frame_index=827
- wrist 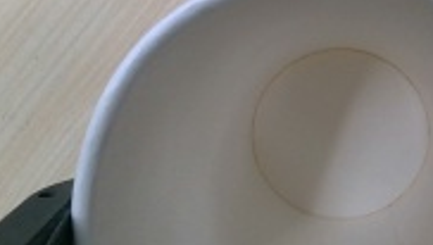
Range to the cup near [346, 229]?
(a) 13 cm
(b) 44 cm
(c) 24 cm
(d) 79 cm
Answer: a
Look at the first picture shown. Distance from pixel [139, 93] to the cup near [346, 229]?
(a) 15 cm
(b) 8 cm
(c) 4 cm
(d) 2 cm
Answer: b
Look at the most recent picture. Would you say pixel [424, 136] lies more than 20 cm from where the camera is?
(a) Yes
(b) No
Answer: b
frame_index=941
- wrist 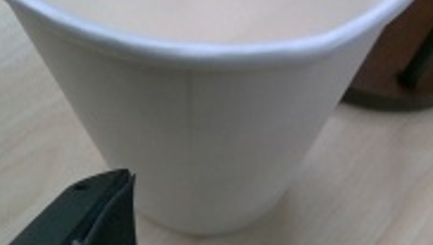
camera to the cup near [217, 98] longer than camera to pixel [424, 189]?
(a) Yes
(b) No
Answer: b
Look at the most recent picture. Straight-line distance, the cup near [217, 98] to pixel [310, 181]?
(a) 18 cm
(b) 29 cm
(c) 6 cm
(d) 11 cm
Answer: d
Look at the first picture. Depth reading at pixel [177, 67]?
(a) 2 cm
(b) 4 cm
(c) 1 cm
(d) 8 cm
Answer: d
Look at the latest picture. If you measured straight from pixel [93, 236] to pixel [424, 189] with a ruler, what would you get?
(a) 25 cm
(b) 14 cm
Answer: b
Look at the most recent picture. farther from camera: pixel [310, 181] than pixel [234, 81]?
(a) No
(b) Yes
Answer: b
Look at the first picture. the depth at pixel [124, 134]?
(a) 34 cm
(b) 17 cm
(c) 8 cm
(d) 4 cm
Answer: c
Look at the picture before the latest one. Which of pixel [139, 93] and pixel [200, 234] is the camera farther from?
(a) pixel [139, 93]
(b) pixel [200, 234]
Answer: b
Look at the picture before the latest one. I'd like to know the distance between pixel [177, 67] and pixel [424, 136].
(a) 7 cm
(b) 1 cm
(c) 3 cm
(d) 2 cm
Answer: a
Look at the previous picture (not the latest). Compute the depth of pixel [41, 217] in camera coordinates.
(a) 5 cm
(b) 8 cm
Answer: b
